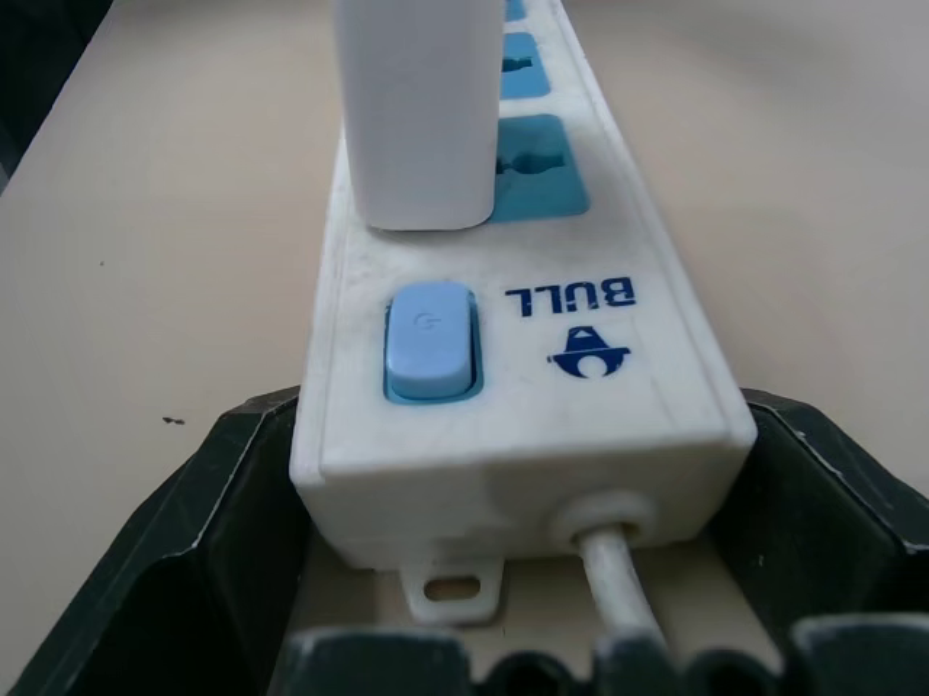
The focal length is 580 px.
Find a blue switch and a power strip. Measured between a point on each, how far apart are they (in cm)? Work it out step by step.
Blue switch: at (427, 355), depth: about 7.2 cm
Power strip: at (604, 419), depth: about 6.7 cm
Difference across the image: about 2.2 cm
Depth difference = 7.2 - 6.7 = 0.5 cm
Straight-line distance = sqrt(difference across the image^2 + depth difference^2) = sqrt(2.2^2 + 0.5^2) = 2.3 cm
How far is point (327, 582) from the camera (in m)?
0.084
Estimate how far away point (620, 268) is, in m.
0.084
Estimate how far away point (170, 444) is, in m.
0.105
